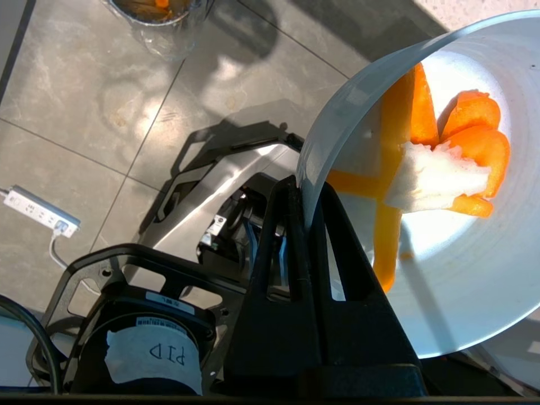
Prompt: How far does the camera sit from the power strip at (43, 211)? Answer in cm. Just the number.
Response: 110.8

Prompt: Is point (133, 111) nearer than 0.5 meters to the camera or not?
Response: No

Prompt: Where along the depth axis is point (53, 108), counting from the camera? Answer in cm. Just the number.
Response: 101.2

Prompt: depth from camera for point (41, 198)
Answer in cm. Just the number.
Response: 111.9

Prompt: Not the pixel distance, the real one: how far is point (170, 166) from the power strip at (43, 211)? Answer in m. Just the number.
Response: 0.403

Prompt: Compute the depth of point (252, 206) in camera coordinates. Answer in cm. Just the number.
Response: 103.1

